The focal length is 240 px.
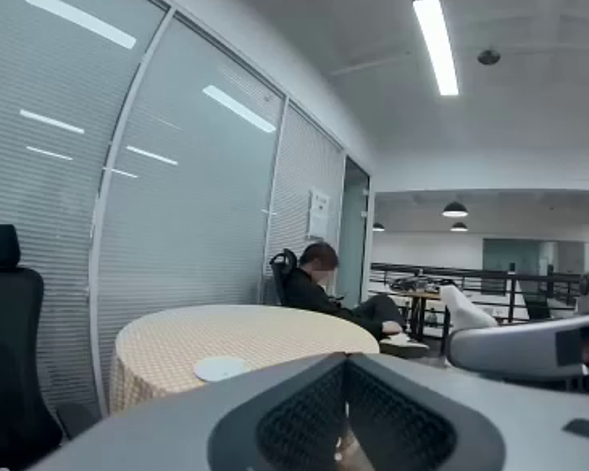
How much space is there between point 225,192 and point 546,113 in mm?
3942

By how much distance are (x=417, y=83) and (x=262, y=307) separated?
126.55 inches

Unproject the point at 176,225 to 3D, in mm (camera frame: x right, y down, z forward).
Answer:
(-636, -55, 1284)

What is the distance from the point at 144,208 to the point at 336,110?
2.264 meters

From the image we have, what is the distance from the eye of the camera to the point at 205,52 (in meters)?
1.295

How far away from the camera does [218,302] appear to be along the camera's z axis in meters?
1.495

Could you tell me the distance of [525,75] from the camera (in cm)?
177.6

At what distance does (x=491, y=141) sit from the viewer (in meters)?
2.469

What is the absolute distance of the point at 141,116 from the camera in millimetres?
1077

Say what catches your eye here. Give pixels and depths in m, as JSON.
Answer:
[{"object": "table", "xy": [286, 337], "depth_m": 0.899}, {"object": "plate", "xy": [221, 370], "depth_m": 0.596}]

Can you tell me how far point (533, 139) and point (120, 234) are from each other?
4.182m

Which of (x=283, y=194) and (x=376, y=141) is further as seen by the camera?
(x=376, y=141)

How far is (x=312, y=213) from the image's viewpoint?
2.253m

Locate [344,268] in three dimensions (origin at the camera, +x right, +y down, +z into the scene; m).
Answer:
(0.626, 0.423, 3.012)

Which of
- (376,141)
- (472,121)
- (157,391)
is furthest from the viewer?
(376,141)

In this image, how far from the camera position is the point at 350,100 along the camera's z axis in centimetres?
285.1

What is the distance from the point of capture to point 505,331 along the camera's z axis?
0.312ft

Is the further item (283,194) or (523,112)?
(523,112)
